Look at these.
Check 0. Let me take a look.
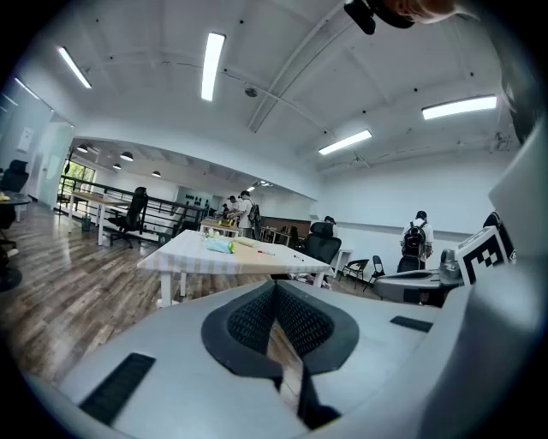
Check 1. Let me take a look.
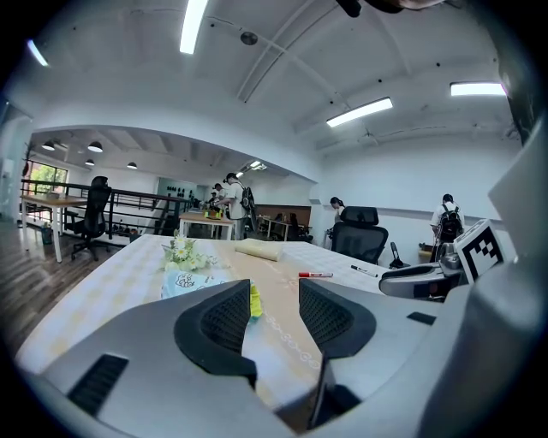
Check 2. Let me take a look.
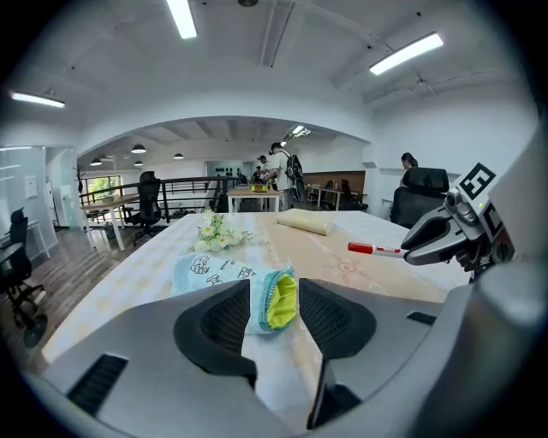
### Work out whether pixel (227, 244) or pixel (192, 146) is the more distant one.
Pixel (192, 146)

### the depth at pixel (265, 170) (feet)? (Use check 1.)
About 18.4 feet

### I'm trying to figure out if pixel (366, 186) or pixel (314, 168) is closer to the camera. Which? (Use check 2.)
Pixel (366, 186)

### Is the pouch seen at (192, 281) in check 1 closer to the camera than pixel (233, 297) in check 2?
No

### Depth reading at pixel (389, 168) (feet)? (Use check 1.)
About 8.2 feet

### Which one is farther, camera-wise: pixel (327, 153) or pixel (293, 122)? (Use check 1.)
Pixel (327, 153)

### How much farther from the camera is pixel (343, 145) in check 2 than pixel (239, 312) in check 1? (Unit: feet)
12.1 feet

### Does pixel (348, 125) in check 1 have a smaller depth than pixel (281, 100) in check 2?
No

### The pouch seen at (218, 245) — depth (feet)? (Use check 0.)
About 2.8 feet

